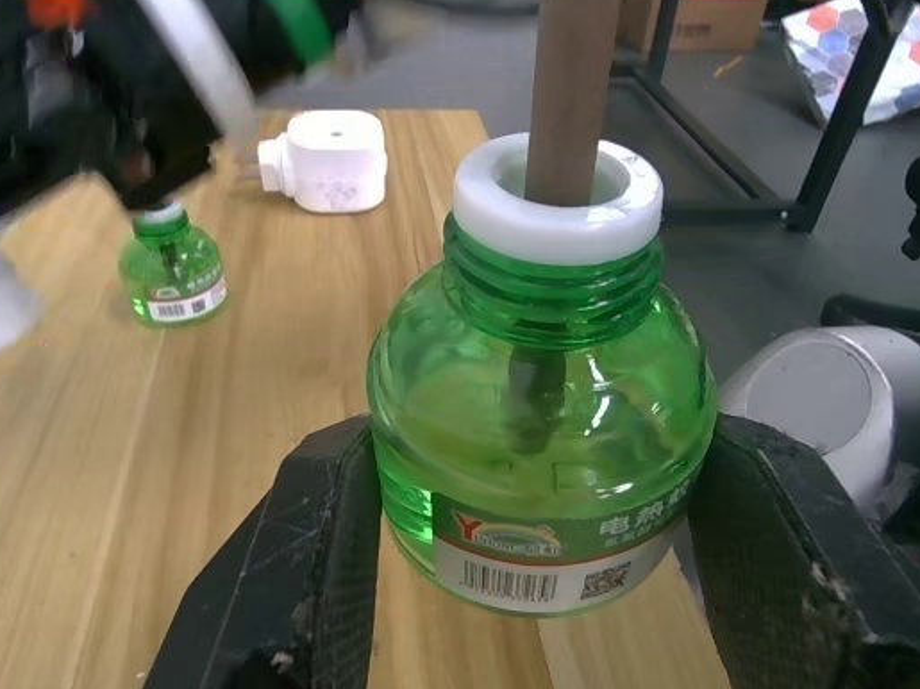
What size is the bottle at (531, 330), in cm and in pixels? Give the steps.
True size ≈ 5.6 cm
Edge pixels: (502, 139), (575, 612)
Size in pixels = √((575 − 502)² + (612 − 139)²) = 479 px
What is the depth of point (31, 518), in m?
0.232
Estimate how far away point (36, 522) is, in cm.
23.1
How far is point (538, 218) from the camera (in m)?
0.067
